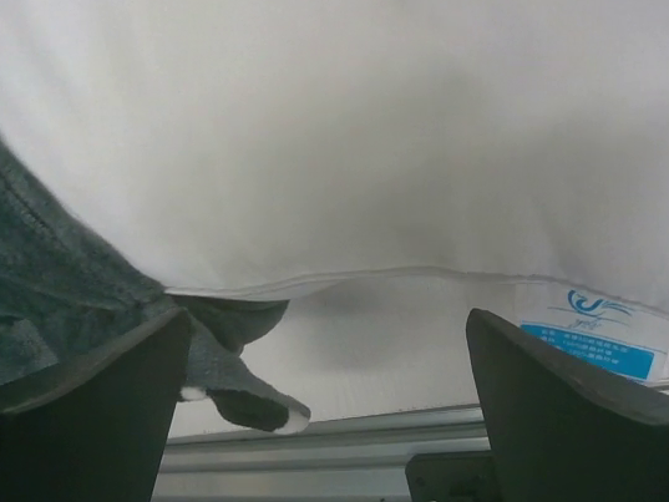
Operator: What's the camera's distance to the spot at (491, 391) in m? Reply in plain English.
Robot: The depth of the spot at (491, 391) is 0.126 metres.
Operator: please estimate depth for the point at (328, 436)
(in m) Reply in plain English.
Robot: Relative to the camera, the point at (328, 436) sits at a depth of 0.378 metres.
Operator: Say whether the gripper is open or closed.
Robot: The gripper is open.
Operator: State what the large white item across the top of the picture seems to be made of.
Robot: Soft white fabric
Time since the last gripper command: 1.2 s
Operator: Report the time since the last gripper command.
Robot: 1.2 s
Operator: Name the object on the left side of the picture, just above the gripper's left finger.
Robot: It is a dark grey-green, fuzzy plush item, possibly a stuffed toy.
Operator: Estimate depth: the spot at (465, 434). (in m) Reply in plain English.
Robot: The distance between the camera and the spot at (465, 434) comes out to 0.326 metres.
